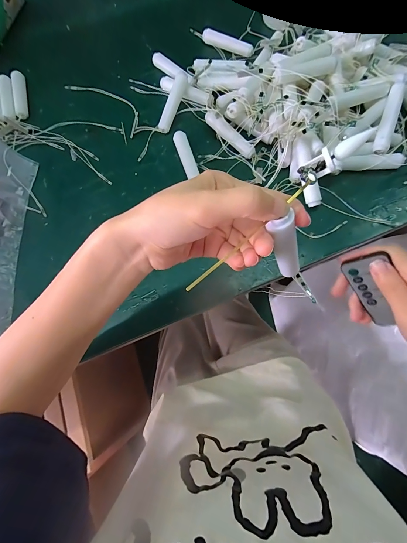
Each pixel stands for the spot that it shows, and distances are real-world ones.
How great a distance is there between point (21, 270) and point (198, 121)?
32.9cm

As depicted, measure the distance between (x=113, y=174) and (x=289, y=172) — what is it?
250mm

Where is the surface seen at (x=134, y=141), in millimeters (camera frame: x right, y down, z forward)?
(-105, -197, 397)

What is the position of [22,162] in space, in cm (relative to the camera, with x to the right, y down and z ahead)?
(-25.4, -15.4, 36.9)

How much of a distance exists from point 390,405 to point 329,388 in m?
0.195

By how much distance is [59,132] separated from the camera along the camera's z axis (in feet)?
1.313

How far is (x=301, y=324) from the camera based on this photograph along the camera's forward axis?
2.871 feet

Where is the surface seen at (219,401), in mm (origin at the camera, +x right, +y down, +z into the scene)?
(28, 227, 460)

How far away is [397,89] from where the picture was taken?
33.4 cm

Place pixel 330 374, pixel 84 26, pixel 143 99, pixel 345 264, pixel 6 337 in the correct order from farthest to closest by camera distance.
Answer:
pixel 330 374 > pixel 84 26 > pixel 143 99 > pixel 345 264 > pixel 6 337

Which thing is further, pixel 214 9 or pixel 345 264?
pixel 214 9

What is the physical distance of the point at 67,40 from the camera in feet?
1.544

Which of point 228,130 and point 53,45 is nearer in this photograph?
point 228,130

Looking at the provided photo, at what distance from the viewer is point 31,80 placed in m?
0.438

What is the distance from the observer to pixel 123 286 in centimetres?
20.7

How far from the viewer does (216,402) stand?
45.7 cm

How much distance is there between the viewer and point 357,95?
34.7cm

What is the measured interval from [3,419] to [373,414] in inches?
25.33

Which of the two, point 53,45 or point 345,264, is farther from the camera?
point 53,45

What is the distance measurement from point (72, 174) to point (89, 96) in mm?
151

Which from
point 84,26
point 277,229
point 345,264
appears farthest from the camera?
point 84,26

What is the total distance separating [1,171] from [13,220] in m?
0.064

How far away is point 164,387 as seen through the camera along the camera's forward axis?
0.567 m
